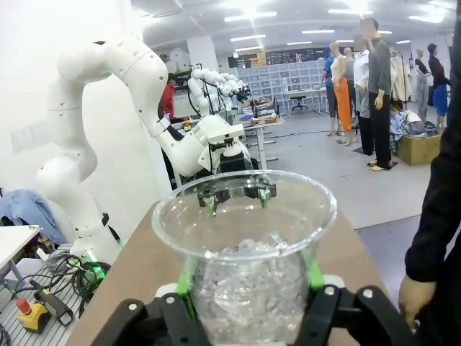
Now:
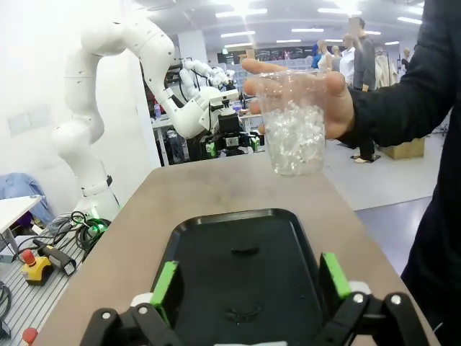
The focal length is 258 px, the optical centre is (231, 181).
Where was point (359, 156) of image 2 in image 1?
[375, 163]
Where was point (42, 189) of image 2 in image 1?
[49, 207]
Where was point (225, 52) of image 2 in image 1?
[235, 56]
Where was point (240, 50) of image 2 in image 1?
[251, 54]
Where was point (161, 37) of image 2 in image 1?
[151, 59]
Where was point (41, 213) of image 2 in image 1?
[48, 231]
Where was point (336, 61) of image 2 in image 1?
[349, 63]
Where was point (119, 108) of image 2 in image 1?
[123, 124]
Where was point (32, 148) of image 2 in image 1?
[35, 165]
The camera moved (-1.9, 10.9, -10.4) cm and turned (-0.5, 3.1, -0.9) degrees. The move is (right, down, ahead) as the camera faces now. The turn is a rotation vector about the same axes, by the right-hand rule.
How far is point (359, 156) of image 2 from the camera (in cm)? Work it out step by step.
Same point in image 1: (375, 163)
Lens distortion: too large to triangulate
Depth ≈ 303.1 cm
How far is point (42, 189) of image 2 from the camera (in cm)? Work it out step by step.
Same point in image 1: (49, 207)
Lens distortion: too large to triangulate
Depth ≈ 191.7 cm
